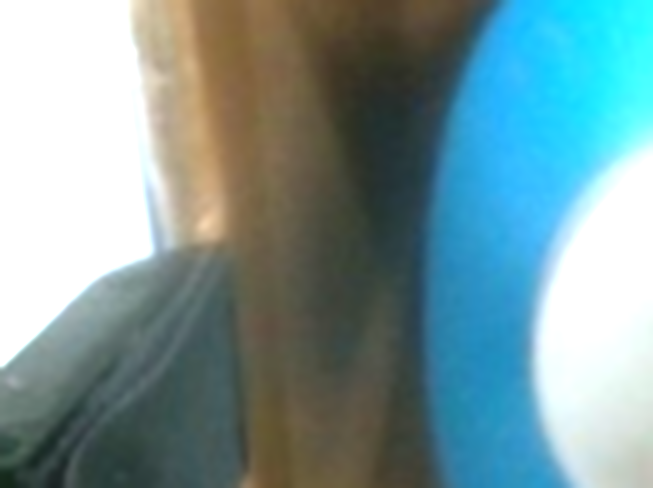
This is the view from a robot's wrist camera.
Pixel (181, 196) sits 11 cm from the camera.
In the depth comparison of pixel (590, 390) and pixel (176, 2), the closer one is pixel (590, 390).
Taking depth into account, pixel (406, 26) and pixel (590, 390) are 19 cm apart.
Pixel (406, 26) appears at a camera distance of 26 cm.
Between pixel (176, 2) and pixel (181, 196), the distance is 2 cm.
